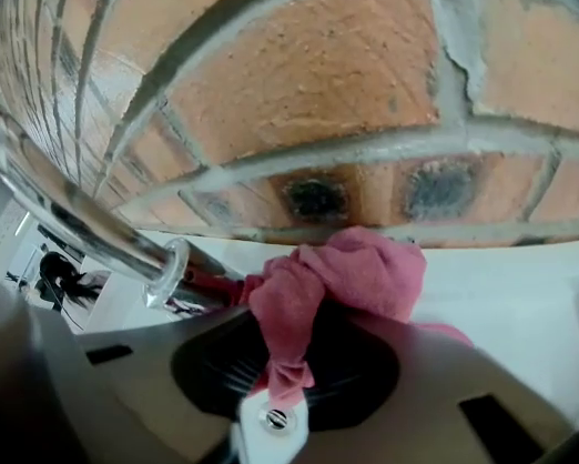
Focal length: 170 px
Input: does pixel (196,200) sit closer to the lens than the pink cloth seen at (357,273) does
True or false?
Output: false
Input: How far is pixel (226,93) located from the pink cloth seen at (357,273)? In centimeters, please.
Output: 10.2 centimeters
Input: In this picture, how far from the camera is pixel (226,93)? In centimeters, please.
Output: 5.0 centimeters
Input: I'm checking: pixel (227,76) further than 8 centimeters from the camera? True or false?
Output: false
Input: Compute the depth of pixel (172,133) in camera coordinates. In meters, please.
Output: 0.072 meters
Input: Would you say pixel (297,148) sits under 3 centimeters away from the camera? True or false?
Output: false
